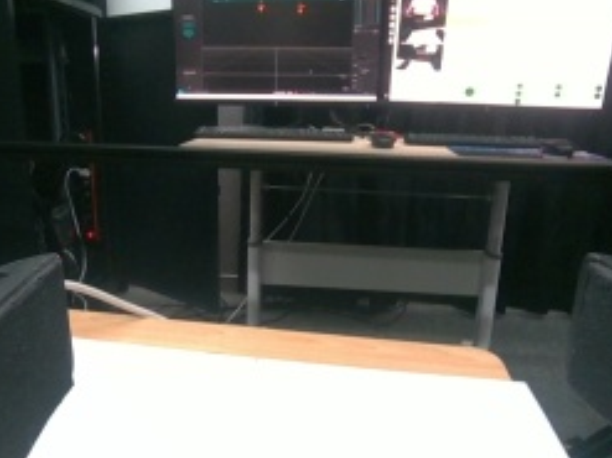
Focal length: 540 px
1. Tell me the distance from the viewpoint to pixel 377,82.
~169.3 centimeters
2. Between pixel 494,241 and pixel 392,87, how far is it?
~57.8 centimeters
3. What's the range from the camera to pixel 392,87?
~169.3 centimeters
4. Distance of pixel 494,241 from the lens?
~175.2 centimeters
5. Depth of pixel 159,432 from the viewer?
~31.9 centimeters
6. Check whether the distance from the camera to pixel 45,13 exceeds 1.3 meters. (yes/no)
yes
